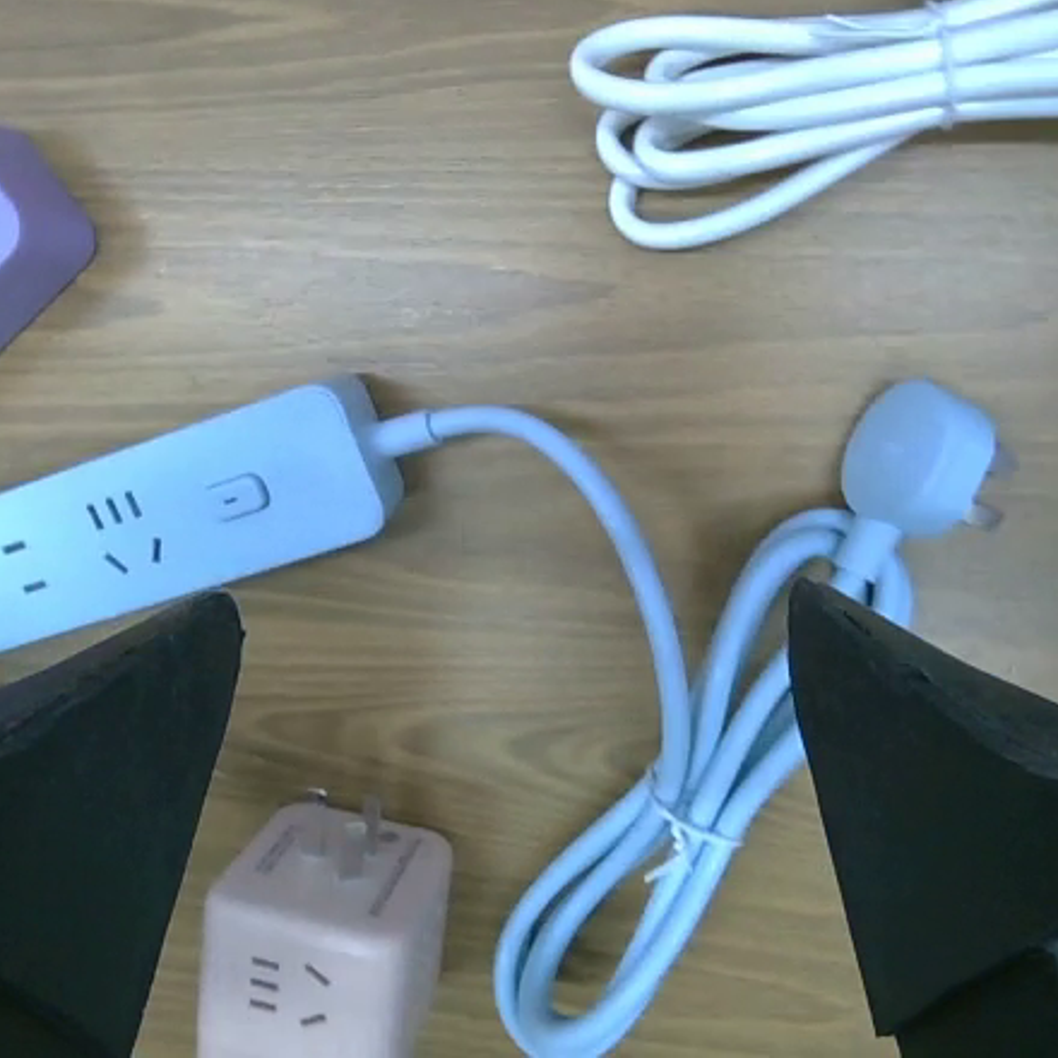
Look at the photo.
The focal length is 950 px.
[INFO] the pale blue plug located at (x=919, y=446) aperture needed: 0.035 m
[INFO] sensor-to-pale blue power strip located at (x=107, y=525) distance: 0.262 m
